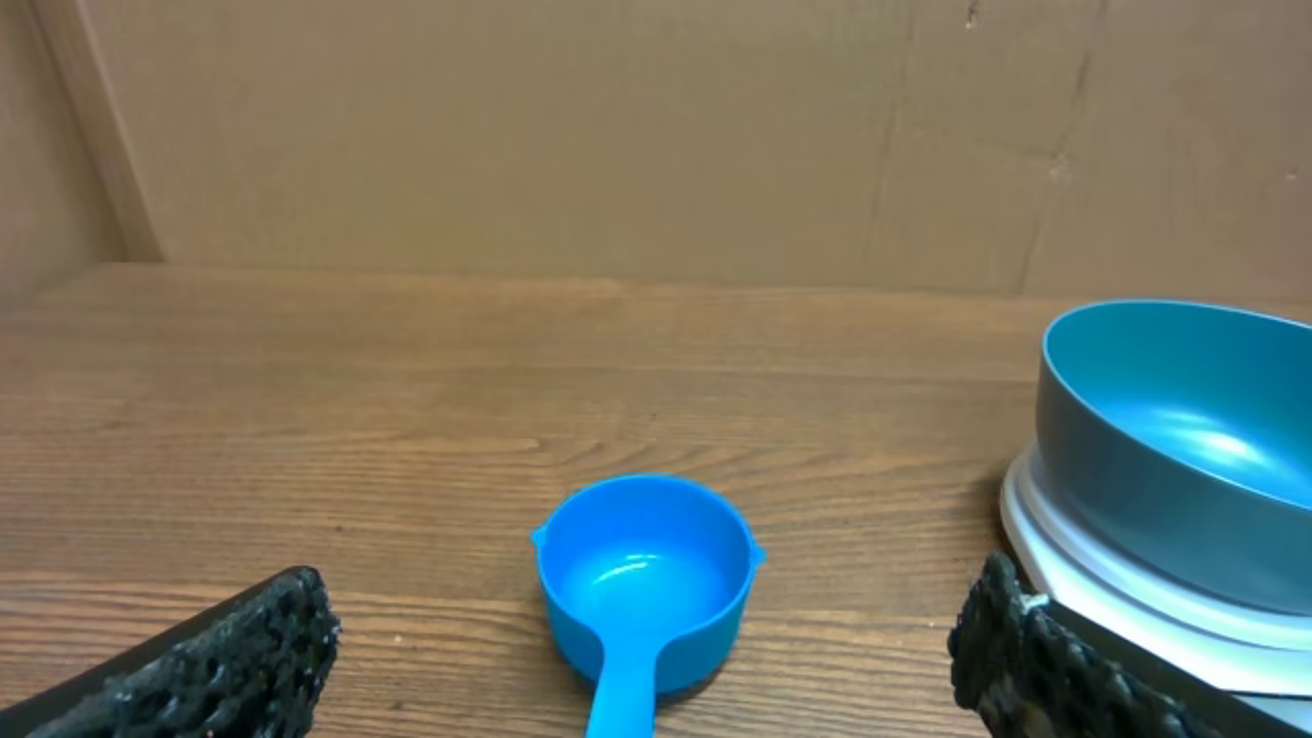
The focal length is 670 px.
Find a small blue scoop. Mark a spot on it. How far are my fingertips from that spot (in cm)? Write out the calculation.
Where the fingertips would meet: pixel (651, 605), depth ≈ 9.5 cm
Small blue scoop: pixel (648, 554), depth ≈ 30.6 cm
Ahead = object depth − fingertip depth = 30.6 − 9.5 = 21.1 cm
Right of the fingertips ≈ -0.4 cm
Down from the fingertips ≈ 5.1 cm
Total distance = √(ahead² + right² + down²) = √(21.1² + (-0.4)² + 5.1²) = 21.7 cm
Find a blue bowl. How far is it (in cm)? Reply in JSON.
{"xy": [1173, 419], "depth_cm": 34.7}
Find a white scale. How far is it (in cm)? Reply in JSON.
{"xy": [1237, 644], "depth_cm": 25.8}
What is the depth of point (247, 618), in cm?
7.7
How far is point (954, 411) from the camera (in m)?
0.437
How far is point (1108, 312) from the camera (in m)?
0.337
